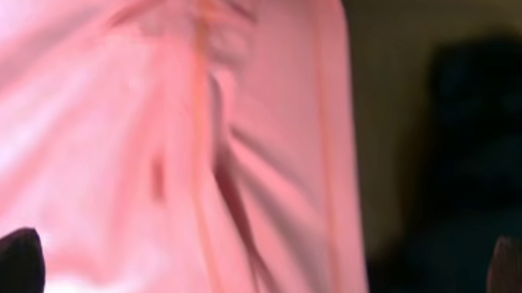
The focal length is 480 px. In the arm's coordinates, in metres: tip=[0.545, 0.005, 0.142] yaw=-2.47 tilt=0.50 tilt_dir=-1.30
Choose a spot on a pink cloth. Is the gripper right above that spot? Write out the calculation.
Pink cloth: pixel (91, 95)
Where the gripper would land: (205, 174)
Error right in the image ~ -0.054 m
Error up in the image ~ 0.038 m
Image right, in the arm's axes = (cos(yaw), sin(yaw)) = (cos(-2.47), sin(-2.47)) = (-0.783, -0.622)
Image up, in the arm's axes = (-sin(yaw), cos(yaw)) = (0.622, -0.783)
Move = error right * image right + error up * image up = -0.054 * (-0.783, -0.622) + 0.038 * (0.622, -0.783) = (0.066, 0.004) m
Goal = tip + move = (0.545, 0.005) + (0.066, 0.004) = (0.611, 0.009) m
Length of the move = sqrt(0.066**2 + 0.004**2) = 0.066 m
Lined up (within 0.02 m)? 0.066 >= 0.02, so no
